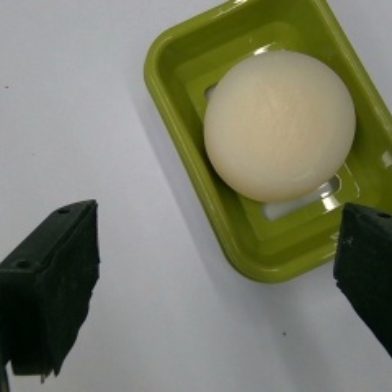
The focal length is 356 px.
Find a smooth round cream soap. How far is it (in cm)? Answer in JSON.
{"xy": [278, 126], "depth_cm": 14.8}
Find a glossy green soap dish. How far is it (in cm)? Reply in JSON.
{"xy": [376, 175], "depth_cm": 17.0}
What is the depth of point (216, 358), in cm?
18.3
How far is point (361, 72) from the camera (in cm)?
15.8
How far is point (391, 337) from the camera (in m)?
0.076
